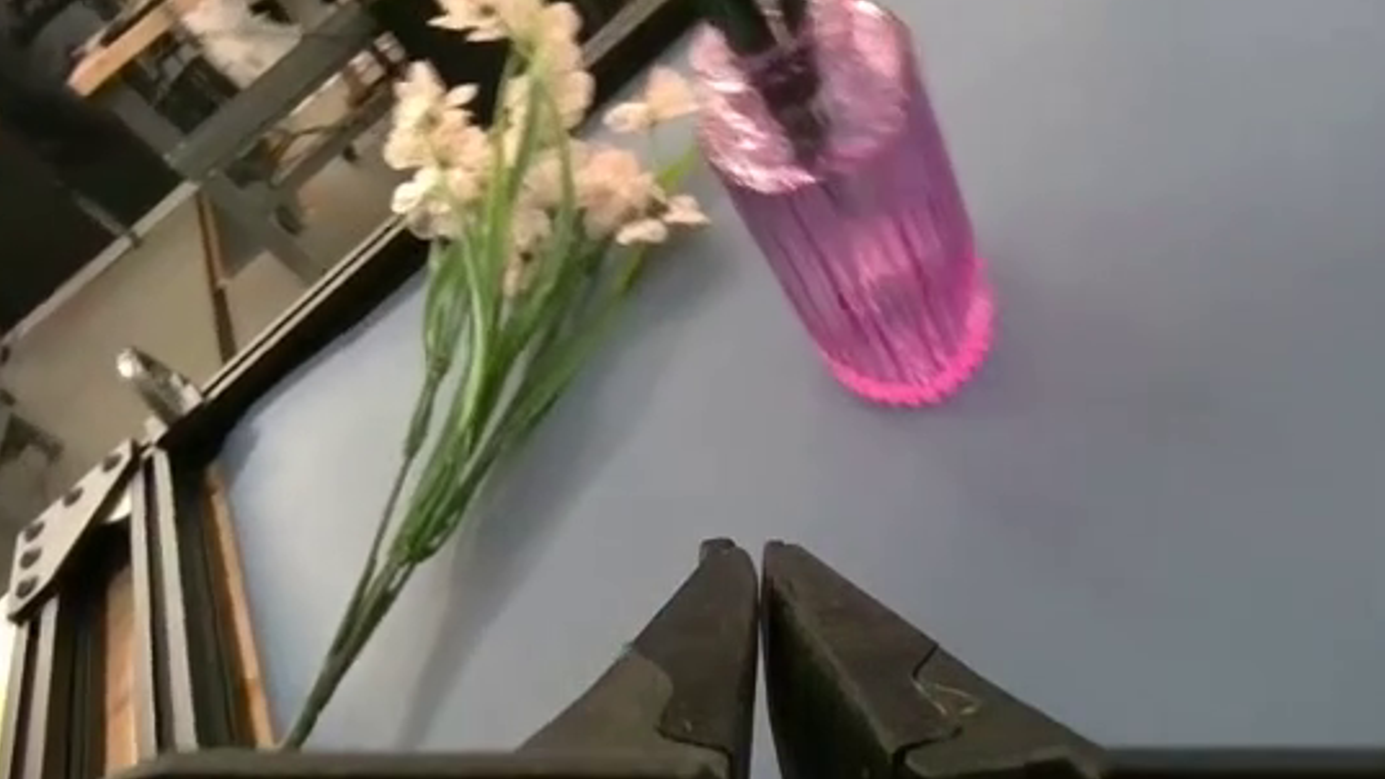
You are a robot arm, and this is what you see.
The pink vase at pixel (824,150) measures 3.9 cm across.
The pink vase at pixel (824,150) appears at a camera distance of 14.7 cm.
